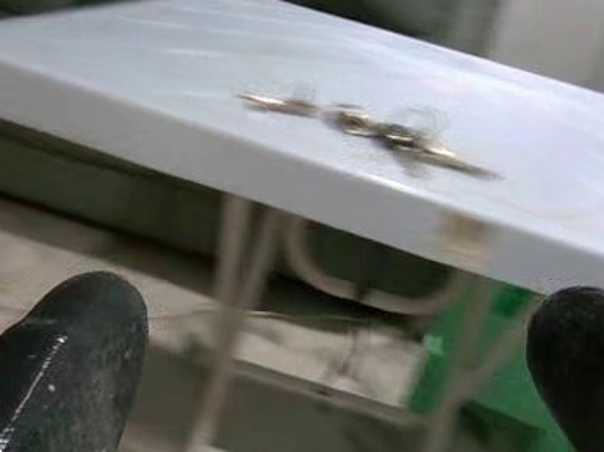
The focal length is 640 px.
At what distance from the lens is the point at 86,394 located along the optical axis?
74 millimetres

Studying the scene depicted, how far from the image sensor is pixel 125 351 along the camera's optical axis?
0.09m

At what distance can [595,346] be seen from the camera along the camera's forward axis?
85 mm

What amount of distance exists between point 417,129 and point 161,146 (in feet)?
0.75

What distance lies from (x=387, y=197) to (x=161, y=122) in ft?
0.49

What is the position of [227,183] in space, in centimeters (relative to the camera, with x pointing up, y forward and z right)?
(2.7, 41.2, -4.7)

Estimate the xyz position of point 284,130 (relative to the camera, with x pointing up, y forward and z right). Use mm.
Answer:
(66, 443, -11)

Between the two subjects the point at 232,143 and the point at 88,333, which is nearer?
the point at 88,333

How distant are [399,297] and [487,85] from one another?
312mm

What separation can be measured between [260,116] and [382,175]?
105mm

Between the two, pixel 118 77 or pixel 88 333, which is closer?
pixel 88 333

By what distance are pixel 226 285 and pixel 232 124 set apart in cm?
47.7

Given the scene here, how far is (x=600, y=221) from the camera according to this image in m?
0.45

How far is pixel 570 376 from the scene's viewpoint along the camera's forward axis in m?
0.09

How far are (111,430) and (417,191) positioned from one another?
1.091ft

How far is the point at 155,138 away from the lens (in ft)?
1.35

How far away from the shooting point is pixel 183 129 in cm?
40.6

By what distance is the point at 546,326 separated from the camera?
0.10m

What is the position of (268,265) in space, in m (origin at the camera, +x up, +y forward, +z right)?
(-0.055, 0.899, -0.045)

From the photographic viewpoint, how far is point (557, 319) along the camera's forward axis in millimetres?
95
